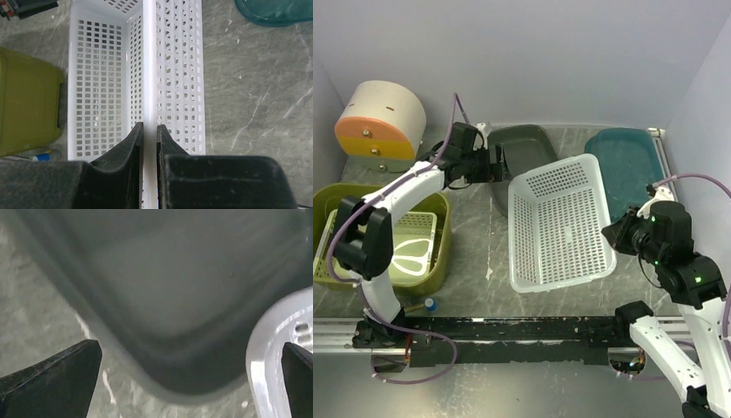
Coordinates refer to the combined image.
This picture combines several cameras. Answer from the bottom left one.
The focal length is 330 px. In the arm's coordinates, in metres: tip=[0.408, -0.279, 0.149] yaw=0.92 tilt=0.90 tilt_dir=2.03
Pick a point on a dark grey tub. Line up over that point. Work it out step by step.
Dark grey tub: at (187, 230)
Spot straight below the gripper: (126, 319)
Gap right in the image ~ 0.055 m
Gap up in the image ~ 0.075 m
Image right, in the arm's axes = (cos(yaw), sin(yaw)) = (cos(0.92), sin(0.92)) = (0.606, 0.796)
Image up, in the arm's axes = (-sin(yaw), cos(yaw)) = (-0.796, 0.606)
Move = gap right * image right + gap up * image up = 0.055 * (0.606, 0.796) + 0.075 * (-0.796, 0.606) = (-0.026, 0.089) m
New position = tip + move = (0.408, -0.279) + (-0.026, 0.089) = (0.382, -0.190) m
Length of the move = sqrt((-0.026)**2 + 0.089**2) = 0.093 m
Already lined up (within 0.02 m)? 0.093 >= 0.02, so no
